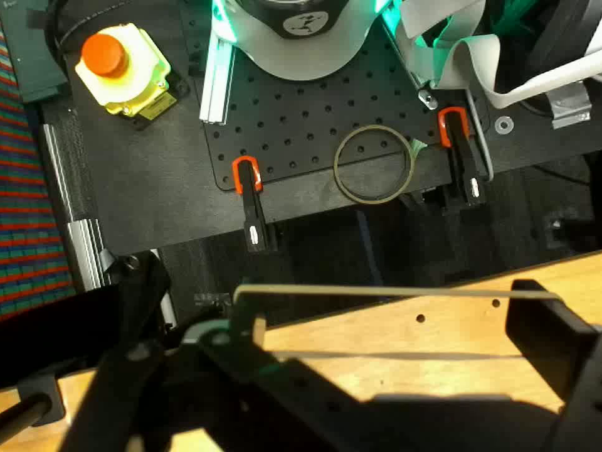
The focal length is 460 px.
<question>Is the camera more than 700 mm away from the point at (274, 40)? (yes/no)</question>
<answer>no</answer>
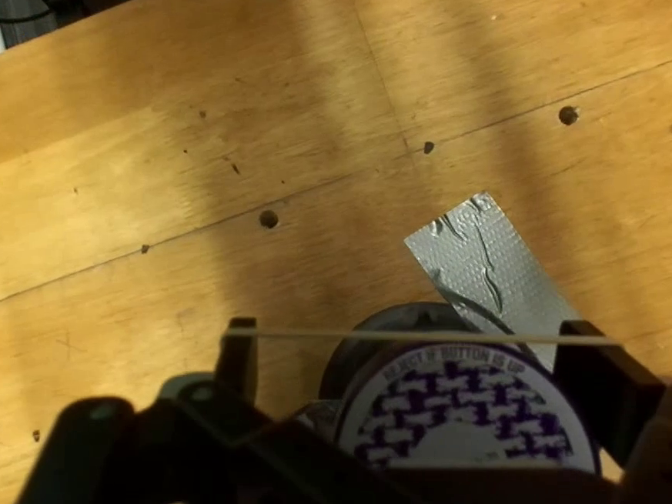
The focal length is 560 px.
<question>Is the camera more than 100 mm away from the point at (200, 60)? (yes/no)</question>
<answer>yes</answer>
